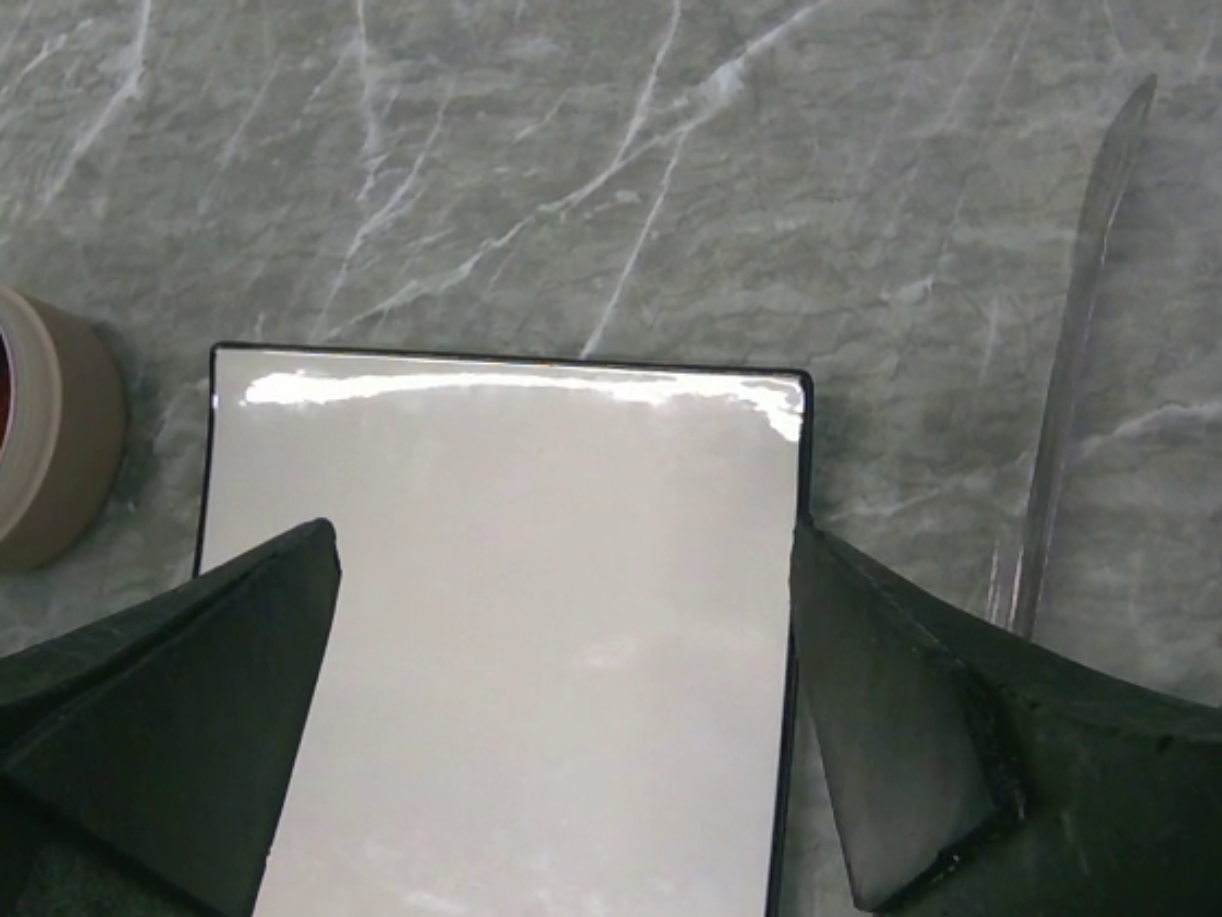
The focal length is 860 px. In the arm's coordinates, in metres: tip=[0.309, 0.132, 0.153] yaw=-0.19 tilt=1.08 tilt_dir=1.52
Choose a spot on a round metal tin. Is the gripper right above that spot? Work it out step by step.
Round metal tin: pixel (60, 433)
Going straight down, the gripper lands at: (681, 570)
Offset right in the picture ≈ -0.218 m
Offset up in the picture ≈ 0.050 m
Picture right, in the arm's axes = (cos(yaw), sin(yaw)) = (cos(-0.19), sin(-0.19)) = (0.982, -0.189)
Picture up, in the arm's axes = (-sin(yaw), cos(yaw)) = (0.189, 0.982)
Move = offset right * picture right + offset up * picture up = -0.218 * (0.982, -0.189) + 0.050 * (0.189, 0.982) = (-0.205, 0.090) m
Target = tip + move = (0.309, 0.132) + (-0.205, 0.090) = (0.104, 0.222) m
Distance to move = sqrt((-0.205)^2 + 0.090^2) = 0.224 m
Lined up (within 0.02 m)? 0.224 >= 0.02, so no
